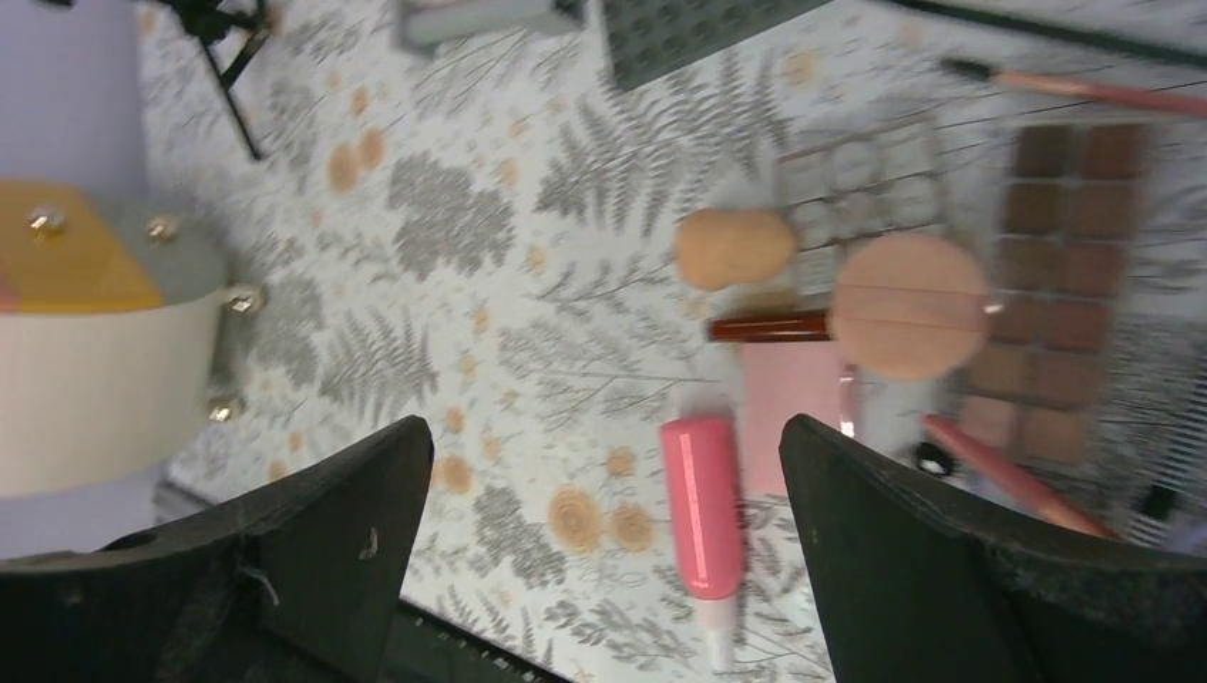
Length of the brown shadow palette at (x=1032, y=377) (longest side)? Use mm. Digits only.
128
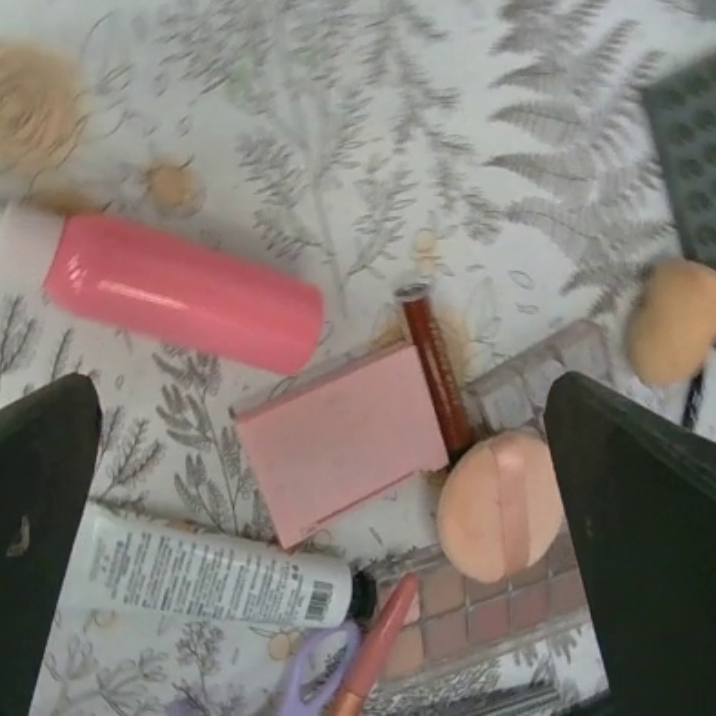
Length of the pink square compact at (x=342, y=438) (longest side)? Use mm. Digits only.
72
